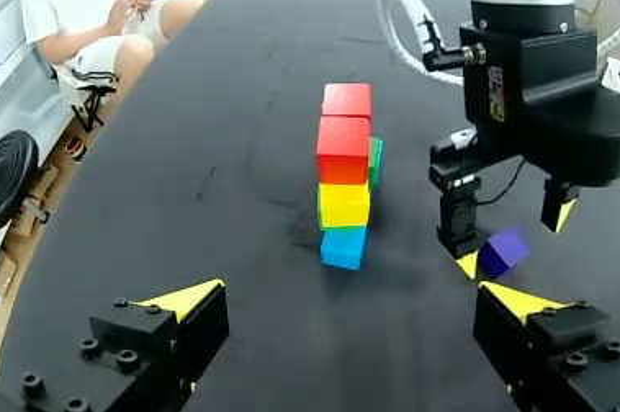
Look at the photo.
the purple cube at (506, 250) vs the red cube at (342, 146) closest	The red cube
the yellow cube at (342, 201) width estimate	3.1 cm
